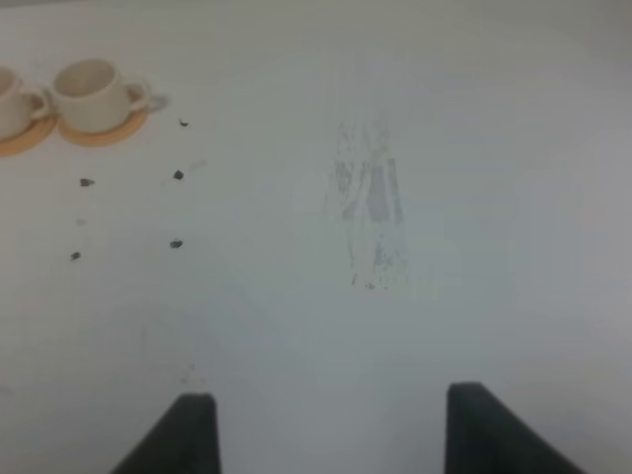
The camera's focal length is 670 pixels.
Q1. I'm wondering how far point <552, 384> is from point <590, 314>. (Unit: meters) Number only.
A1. 0.057

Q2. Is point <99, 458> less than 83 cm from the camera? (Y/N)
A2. Y.

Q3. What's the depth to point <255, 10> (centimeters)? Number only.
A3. 67.2

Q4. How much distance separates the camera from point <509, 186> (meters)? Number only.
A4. 0.487

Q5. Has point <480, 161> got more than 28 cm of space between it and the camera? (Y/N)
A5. Y.

